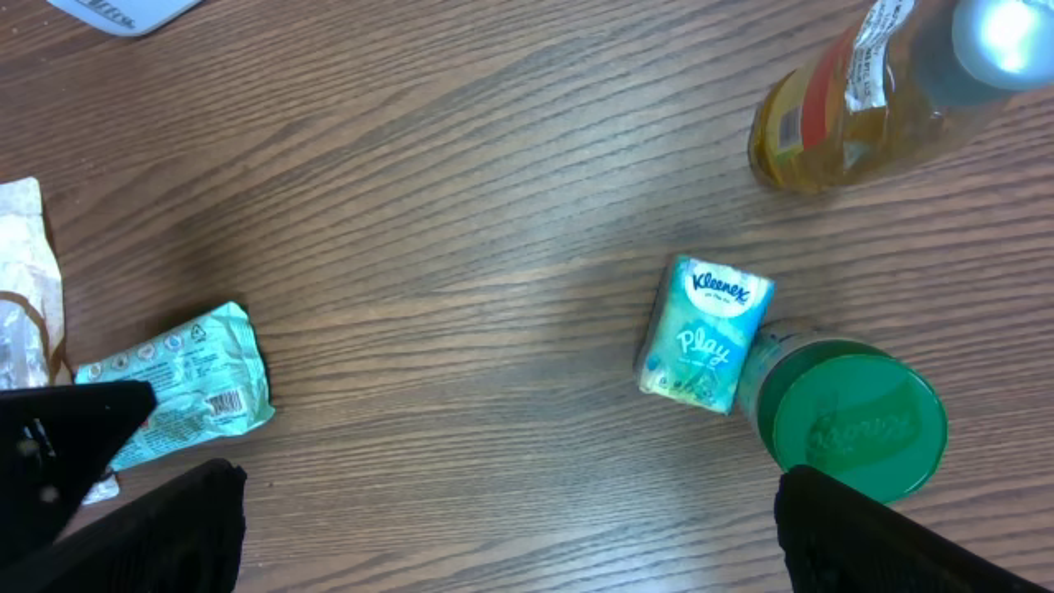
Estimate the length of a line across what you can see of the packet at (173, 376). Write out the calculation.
Actual size: about 7.1 cm
Edges: (157, 338), (201, 441)
Size in the image = sqrt((201 - 157)^2 + (441 - 338)^2) = 112 px
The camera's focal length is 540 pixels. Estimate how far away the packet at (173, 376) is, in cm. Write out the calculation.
Depth = focal length * actual size / size in the image = 540 * 7.1 / 112 = 34.2 cm
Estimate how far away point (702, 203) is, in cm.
29.0
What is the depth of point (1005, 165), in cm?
26.3
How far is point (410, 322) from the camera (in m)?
0.327
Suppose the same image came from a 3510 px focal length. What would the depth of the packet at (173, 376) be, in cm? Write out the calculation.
Depth = focal length * actual size / size in the image = 3510 * 7.1 / 112 = 222.5 cm
